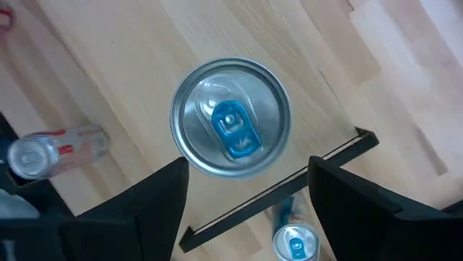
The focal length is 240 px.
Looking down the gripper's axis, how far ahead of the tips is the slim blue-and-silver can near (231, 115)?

12.2 centimeters along the approach axis.

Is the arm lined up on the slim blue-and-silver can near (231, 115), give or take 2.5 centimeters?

yes

